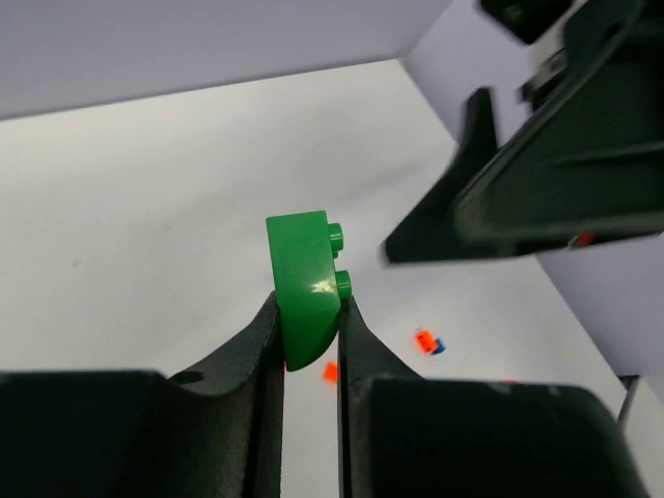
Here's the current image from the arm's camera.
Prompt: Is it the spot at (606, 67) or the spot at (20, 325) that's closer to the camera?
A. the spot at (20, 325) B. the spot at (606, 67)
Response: B. the spot at (606, 67)

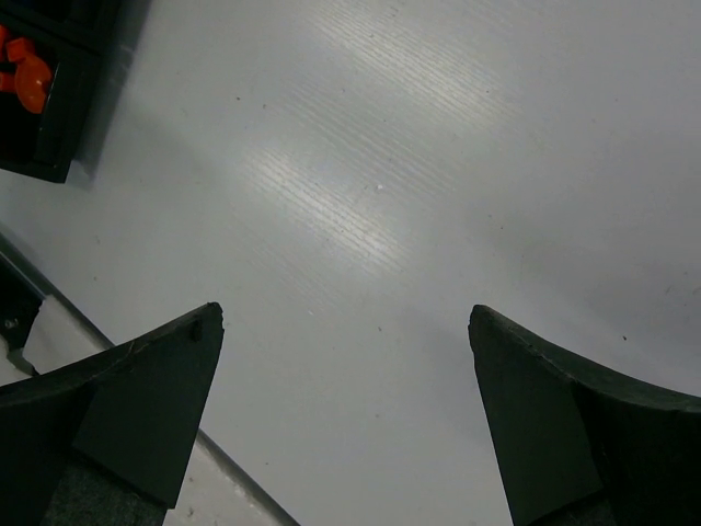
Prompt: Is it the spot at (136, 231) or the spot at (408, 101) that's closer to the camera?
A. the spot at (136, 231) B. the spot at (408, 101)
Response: B. the spot at (408, 101)

